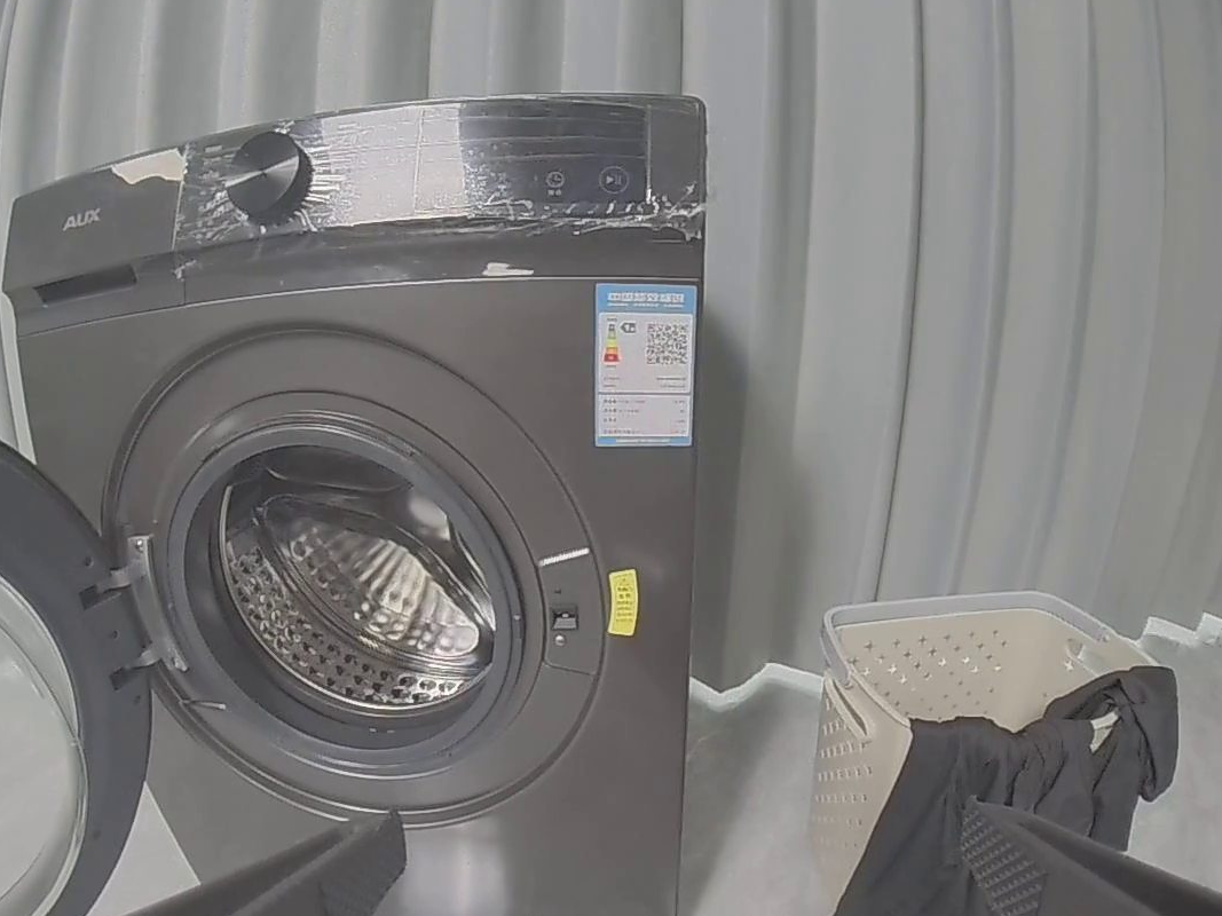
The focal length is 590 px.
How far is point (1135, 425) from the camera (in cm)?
102.2
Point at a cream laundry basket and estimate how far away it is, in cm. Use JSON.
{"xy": [995, 657], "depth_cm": 78.7}
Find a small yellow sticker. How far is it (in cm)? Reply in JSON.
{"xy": [621, 577], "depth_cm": 44.3}
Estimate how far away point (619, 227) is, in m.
0.36
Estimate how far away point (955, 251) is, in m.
0.92
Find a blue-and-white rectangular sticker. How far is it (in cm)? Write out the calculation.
Position in the image: (644, 328)
Edges: (641, 445), (646, 285)
Apparent size = √((646 − 641)² + (445 − 285)²) = 160 px
True size ≈ 10.9 cm
Depth = focal length × true size ÷ apparent size = 590 × 10.9 ÷ 160 = 40.2 cm
